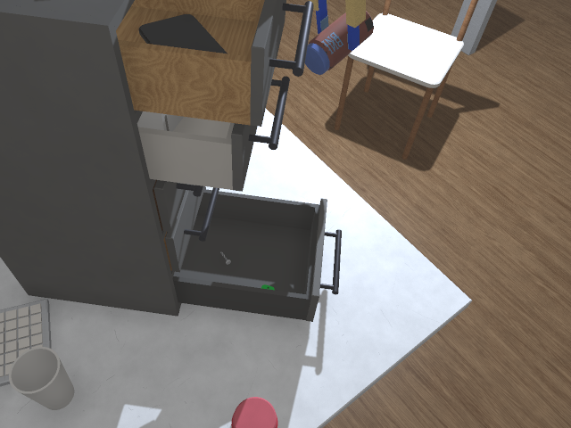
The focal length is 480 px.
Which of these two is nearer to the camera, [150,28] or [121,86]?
[121,86]

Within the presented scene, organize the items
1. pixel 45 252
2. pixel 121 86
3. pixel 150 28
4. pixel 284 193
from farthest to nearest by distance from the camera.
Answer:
pixel 284 193 > pixel 45 252 > pixel 150 28 > pixel 121 86

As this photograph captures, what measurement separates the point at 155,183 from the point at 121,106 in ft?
0.535

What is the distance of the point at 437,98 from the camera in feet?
8.222

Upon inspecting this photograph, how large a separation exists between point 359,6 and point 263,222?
0.424 meters

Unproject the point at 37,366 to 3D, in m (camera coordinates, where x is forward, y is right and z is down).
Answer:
(0.698, -0.362, 0.223)

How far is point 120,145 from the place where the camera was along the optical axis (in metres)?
0.515

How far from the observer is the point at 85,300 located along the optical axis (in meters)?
0.825

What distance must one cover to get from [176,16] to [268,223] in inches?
17.76

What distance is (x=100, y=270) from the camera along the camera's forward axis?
737 mm

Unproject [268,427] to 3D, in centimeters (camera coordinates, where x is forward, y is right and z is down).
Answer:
(60.3, -2.2, 26.9)

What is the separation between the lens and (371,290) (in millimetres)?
890

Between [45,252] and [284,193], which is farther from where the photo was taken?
[284,193]

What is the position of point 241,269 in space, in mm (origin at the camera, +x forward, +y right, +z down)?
(881, -81, 103)

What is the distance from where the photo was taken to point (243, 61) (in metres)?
0.438

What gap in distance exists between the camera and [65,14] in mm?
409

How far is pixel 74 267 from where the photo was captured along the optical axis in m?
0.737

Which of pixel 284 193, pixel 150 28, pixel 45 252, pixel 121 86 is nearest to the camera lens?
pixel 121 86

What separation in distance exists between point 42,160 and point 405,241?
676 mm

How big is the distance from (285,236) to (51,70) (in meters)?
0.563

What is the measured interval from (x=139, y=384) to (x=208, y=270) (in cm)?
22.3

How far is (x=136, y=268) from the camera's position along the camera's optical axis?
719 mm
